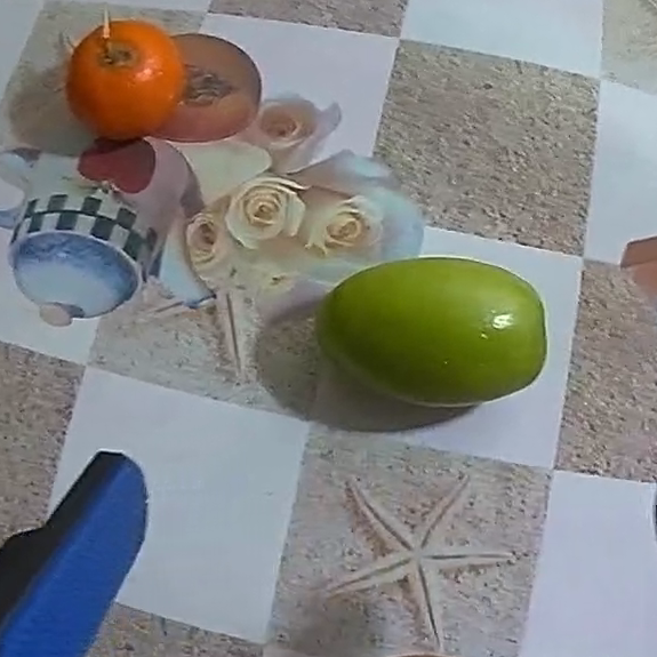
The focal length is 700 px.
Which side of the image centre has room free of the green fruit seen at (442, 333), right or left?
Options: left | right
-> left
Which way should the green fruit seen at (442, 333) be pushed to move it toward the middle of the photo, left or right?
Options: right | left
-> left
